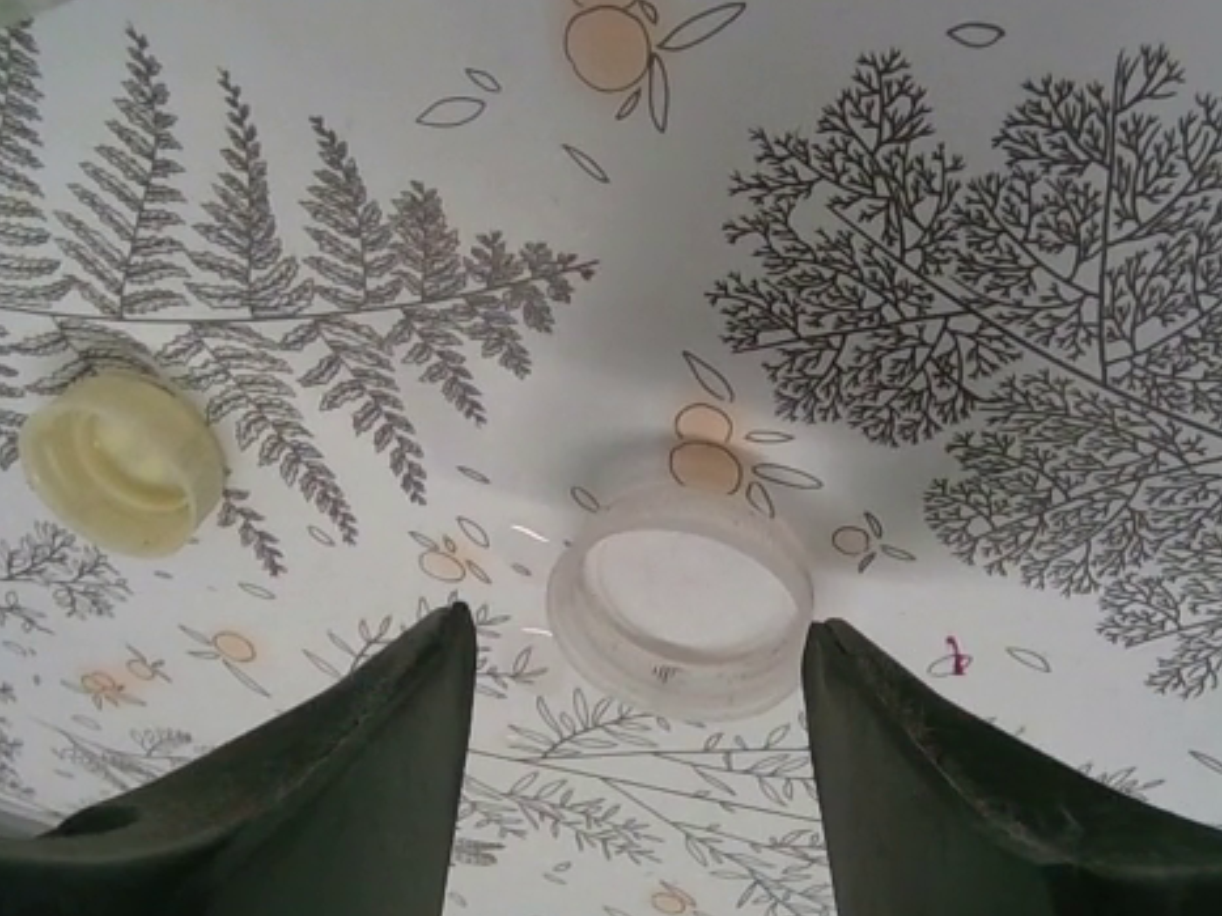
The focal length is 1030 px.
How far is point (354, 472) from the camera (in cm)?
16.9
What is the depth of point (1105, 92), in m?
0.111
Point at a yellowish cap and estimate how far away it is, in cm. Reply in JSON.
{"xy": [121, 456], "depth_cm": 17.4}
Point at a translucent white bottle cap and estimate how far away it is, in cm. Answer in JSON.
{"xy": [679, 598], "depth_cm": 17.0}
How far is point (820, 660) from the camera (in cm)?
13.2
